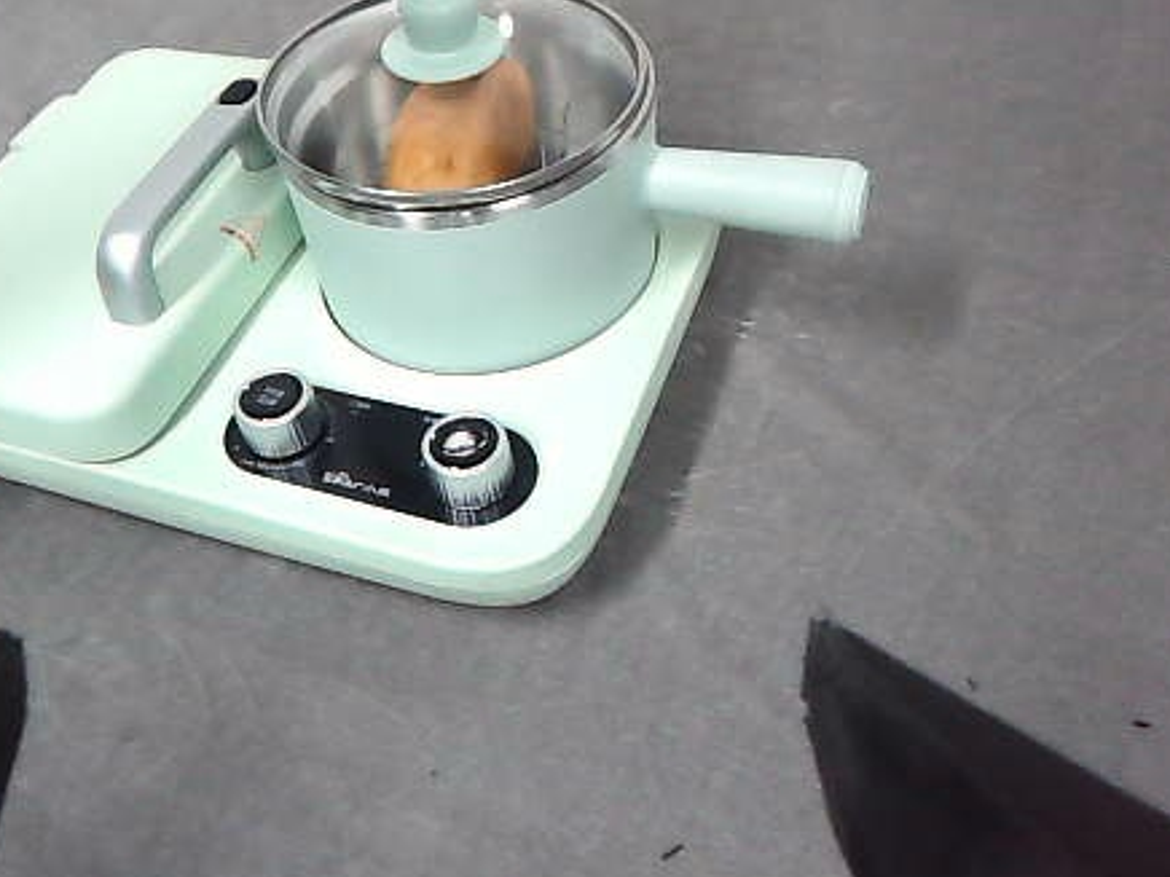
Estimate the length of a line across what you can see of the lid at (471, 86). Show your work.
Physical size ≈ 15.8 cm
Opposite edges: (260, 97), (651, 78)
Size in the image = √((651 − 260)² + (97 − 78)²) = 391 px
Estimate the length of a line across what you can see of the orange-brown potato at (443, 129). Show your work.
Physical size ≈ 5.8 cm
Opposite edges: (390, 139), (533, 115)
Size in the image = √((533 − 390)² + (139 − 115)²) = 145 px
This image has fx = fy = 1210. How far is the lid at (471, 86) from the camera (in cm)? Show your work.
Distance from the camera = focal length × physical size / size in the image = 1210 × 15.8 / 391 = 48.9 cm
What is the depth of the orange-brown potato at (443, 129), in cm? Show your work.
Distance from the camera = focal length × physical size / size in the image = 1210 × 5.8 / 145 = 48.4 cm
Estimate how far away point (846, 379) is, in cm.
53.0
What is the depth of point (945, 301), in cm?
55.0
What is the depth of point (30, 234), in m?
0.567
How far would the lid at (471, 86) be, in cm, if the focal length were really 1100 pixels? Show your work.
Distance from the camera = focal length × physical size / size in the image = 1100 × 15.8 / 391 = 44.5 cm
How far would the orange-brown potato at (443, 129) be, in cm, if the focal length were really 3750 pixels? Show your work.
Distance from the camera = focal length × physical size / size in the image = 3750 × 5.8 / 145 = 150.0 cm
